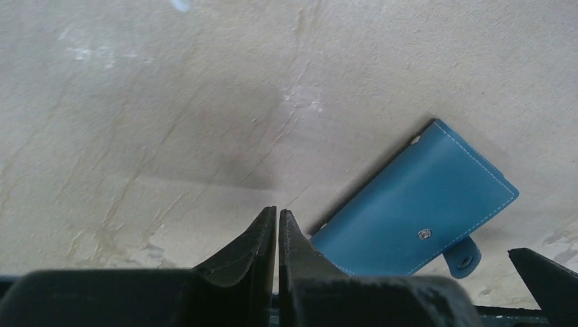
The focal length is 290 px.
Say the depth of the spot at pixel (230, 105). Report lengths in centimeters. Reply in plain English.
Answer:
I'd say 12.9 centimetres.
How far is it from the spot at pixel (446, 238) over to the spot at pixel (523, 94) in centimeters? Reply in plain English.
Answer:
Around 9.0 centimetres, point to point.
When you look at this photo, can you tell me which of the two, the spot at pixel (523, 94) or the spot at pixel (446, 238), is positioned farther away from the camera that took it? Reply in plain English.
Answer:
That would be the spot at pixel (446, 238).
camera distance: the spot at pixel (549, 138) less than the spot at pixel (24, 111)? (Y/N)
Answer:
N.
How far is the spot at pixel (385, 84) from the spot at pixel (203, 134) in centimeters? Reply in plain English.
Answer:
approx 8.8 centimetres
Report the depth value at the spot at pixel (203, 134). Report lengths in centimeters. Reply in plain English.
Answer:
Approximately 13.5 centimetres.
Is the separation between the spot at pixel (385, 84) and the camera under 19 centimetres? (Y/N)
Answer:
Y.
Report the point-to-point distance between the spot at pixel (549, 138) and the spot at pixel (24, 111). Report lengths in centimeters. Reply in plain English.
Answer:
It comes to 26.9 centimetres.
